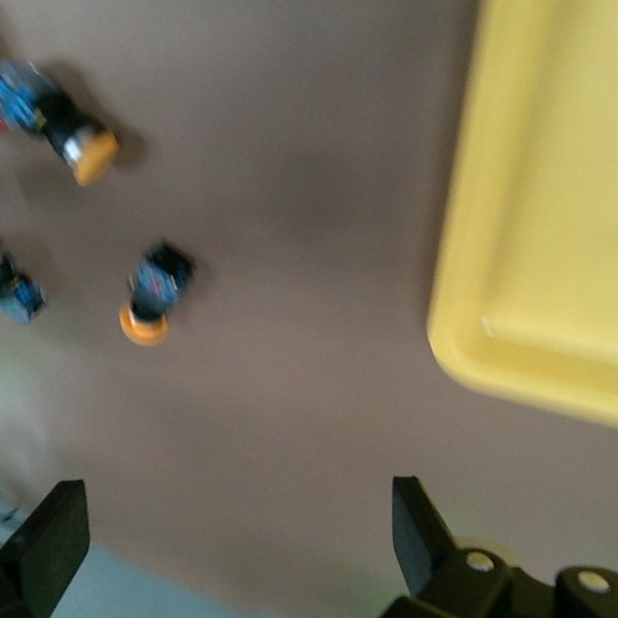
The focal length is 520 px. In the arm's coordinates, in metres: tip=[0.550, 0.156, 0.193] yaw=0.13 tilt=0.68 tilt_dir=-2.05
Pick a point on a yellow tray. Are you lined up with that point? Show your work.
Yellow tray: at (567, 296)
Spot straight below the gripper: (390, 212)
Offset right in the picture ≈ 0.107 m
Offset up in the picture ≈ -0.033 m
Picture right, in the arm's axes = (cos(yaw), sin(yaw)) = (cos(0.13), sin(0.13)) = (0.992, 0.130)
Picture up, in the arm's axes = (-sin(yaw), cos(yaw)) = (-0.130, 0.992)
Move = offset right * picture right + offset up * picture up = 0.107 * (0.992, 0.130) + (-0.033) * (-0.130, 0.992) = (0.110, -0.019) m
Target = tip + move = (0.550, 0.156) + (0.110, -0.019) = (0.660, 0.137) m
Distance to move = sqrt(0.110^2 + (-0.019)^2) = 0.112 m
Lined up (within 0.02 m)? 0.112 >= 0.02, so no
